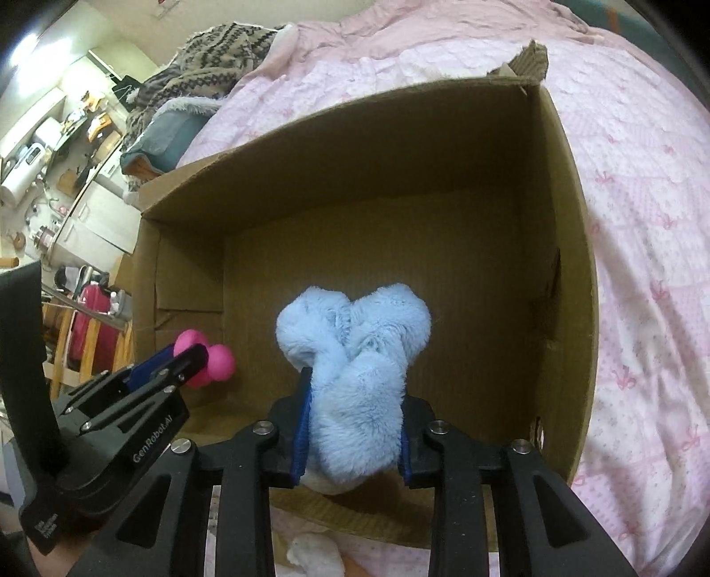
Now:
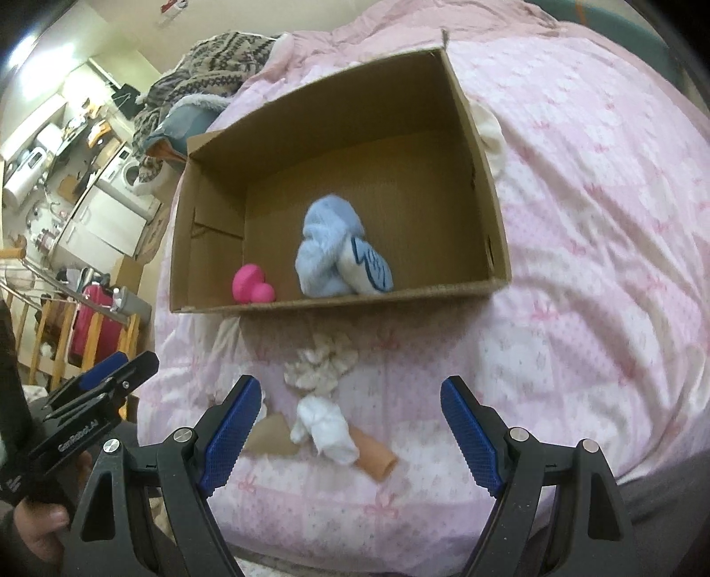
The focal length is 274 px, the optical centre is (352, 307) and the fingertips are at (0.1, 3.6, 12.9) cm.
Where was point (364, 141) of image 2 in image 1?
[382, 194]
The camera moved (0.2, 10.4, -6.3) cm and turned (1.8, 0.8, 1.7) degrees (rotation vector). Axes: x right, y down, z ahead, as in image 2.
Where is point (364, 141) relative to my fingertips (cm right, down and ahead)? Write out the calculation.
Match in image 1: (382, 194)
Lens distortion: too large to triangulate
Depth ≈ 25.6 cm
Right of the camera ≈ 1.3 cm
Down from the camera ≈ -17.9 cm
From the fingertips = (right, down, depth) - fingertips = (1.3, -17.9, 25.6) - (0.1, 3.6, 12.9) = (1.2, -21.5, 12.7) cm
Would closing now pinch that exact spot? no
